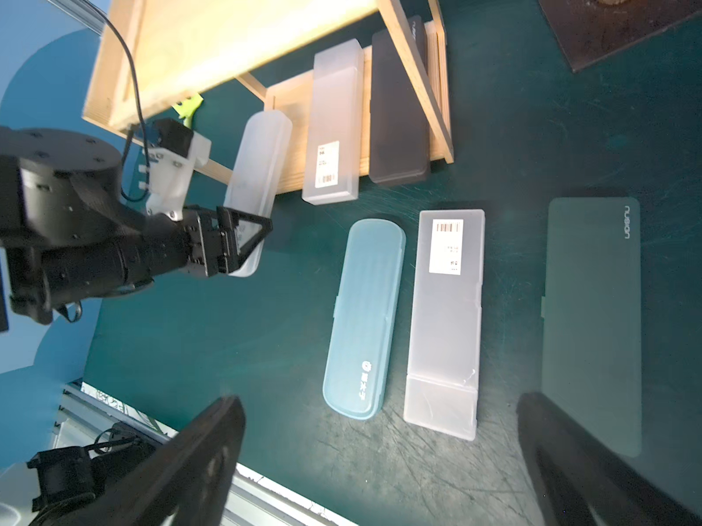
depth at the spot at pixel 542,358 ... 263mm
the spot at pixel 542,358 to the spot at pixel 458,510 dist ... 163mm
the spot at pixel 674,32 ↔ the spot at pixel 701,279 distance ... 229mm
